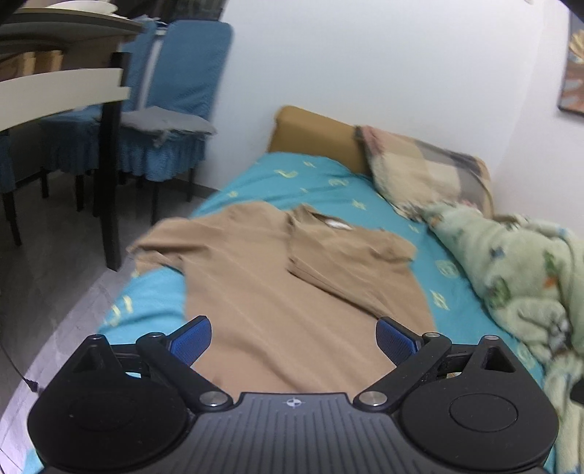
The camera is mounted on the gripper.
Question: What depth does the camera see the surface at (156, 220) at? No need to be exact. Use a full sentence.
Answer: The surface at (156, 220) is at a depth of 101 cm.

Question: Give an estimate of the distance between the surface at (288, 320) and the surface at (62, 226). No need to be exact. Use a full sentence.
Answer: A string stretched from the surface at (288, 320) to the surface at (62, 226) would measure 116 cm.

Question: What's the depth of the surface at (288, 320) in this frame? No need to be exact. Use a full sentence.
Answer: The camera is separated from the surface at (288, 320) by 29 cm.

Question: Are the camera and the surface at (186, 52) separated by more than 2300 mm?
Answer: No.

